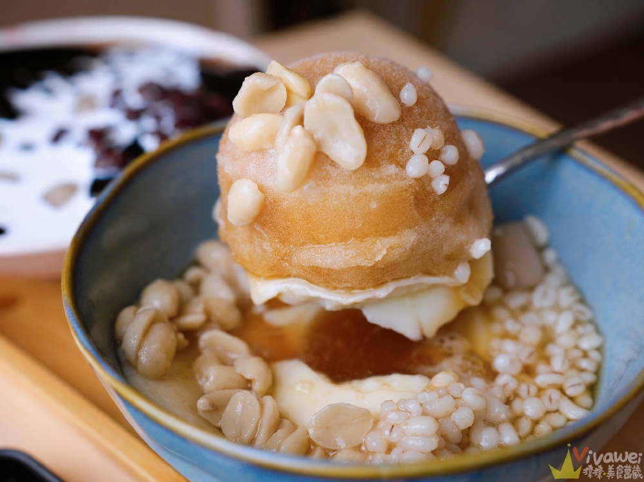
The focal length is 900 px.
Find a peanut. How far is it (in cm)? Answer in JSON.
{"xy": [335, 130], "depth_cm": 19.3}
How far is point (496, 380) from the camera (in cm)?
22.5
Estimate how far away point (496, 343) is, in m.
0.239
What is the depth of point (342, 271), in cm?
20.4
